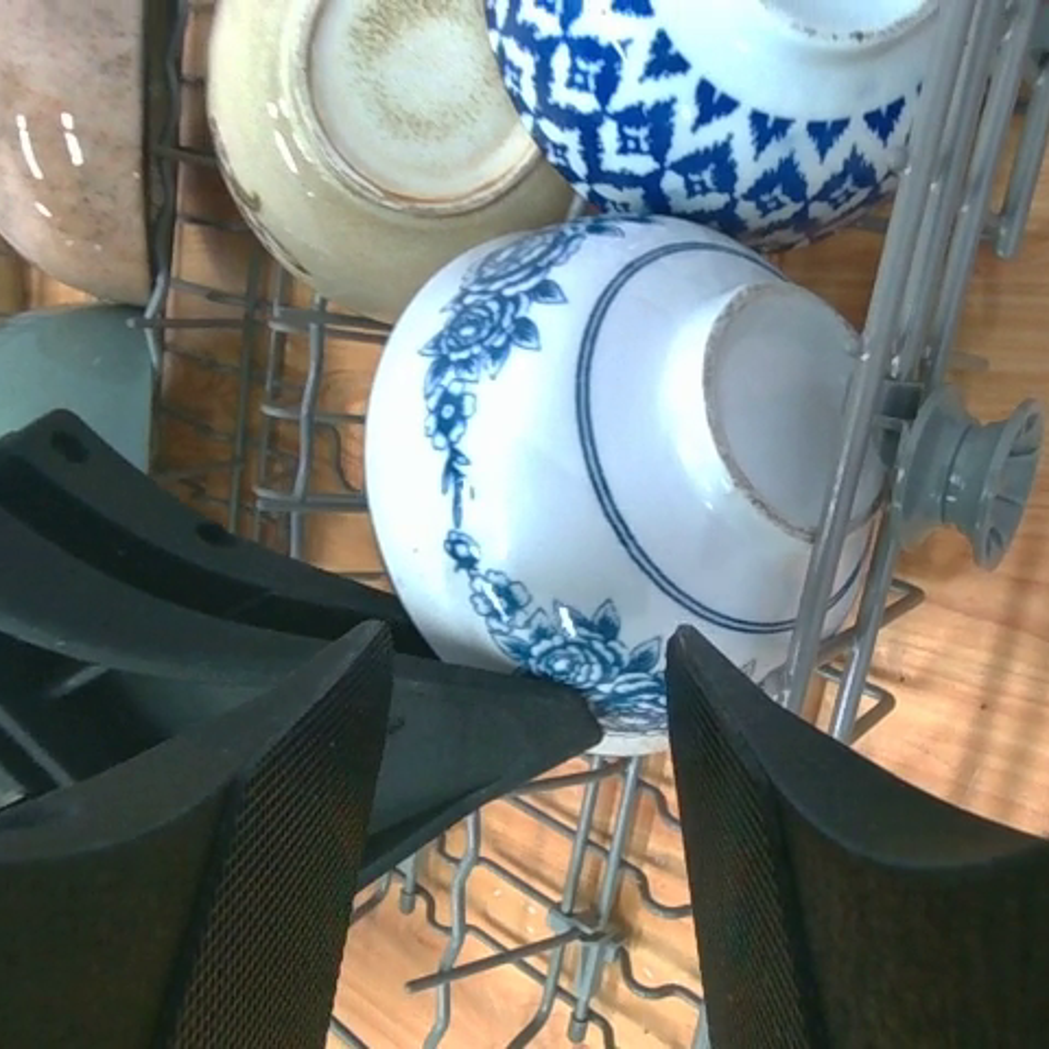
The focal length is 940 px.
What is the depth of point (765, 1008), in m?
0.074
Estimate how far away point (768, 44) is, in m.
0.159
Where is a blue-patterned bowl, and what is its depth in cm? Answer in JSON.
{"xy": [717, 110], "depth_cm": 16.9}
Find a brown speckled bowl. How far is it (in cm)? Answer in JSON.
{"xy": [49, 64], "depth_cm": 27.7}
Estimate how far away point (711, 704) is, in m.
0.105
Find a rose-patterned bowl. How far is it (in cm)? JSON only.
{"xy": [615, 376], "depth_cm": 16.1}
